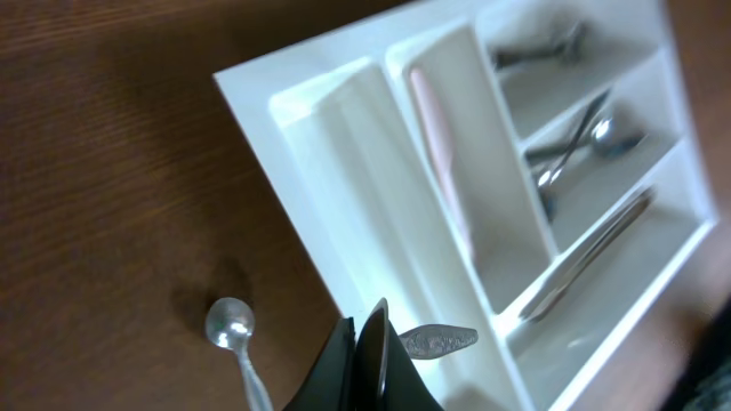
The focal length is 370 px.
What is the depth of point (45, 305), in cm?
18.4
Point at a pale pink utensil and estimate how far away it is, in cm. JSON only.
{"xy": [440, 143], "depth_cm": 29.7}
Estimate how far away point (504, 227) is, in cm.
31.6
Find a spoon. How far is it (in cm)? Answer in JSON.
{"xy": [230, 319], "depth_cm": 21.9}
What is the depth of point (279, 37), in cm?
24.0
